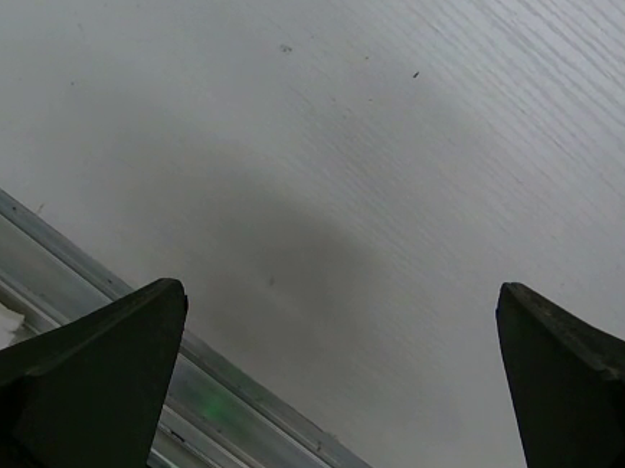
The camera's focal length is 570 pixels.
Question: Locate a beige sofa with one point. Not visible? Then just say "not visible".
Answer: not visible

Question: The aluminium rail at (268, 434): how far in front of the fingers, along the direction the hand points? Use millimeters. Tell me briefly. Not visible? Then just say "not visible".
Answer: Looks like 20 mm.

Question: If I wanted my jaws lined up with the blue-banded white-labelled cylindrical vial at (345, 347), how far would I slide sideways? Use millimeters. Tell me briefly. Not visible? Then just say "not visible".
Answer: not visible

